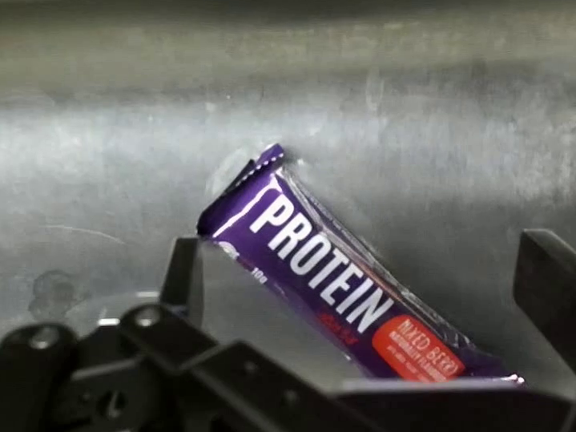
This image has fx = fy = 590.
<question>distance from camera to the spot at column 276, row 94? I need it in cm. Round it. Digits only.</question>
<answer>22</answer>
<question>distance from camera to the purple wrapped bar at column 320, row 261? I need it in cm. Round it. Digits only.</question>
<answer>22</answer>
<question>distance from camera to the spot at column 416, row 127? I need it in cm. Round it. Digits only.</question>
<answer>22</answer>
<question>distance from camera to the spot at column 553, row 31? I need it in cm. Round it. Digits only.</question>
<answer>22</answer>
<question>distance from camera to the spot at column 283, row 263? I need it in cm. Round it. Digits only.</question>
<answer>22</answer>
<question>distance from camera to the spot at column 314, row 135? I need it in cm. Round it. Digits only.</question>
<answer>22</answer>
